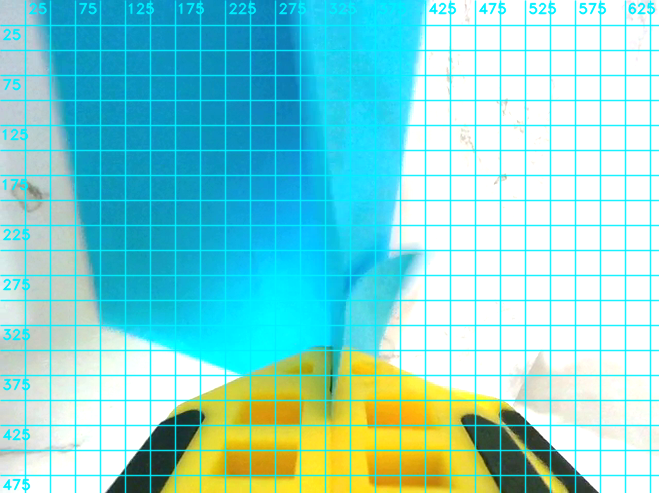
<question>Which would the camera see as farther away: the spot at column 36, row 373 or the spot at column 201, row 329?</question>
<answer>spot at column 201, row 329</answer>
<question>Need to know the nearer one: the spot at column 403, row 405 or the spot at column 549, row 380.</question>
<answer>spot at column 403, row 405</answer>
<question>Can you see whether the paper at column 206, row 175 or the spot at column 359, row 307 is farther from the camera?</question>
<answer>spot at column 359, row 307</answer>
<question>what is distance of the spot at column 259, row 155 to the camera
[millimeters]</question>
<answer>92</answer>
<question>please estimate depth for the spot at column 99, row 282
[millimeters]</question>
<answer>81</answer>
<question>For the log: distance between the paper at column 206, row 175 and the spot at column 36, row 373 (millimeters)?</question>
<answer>52</answer>
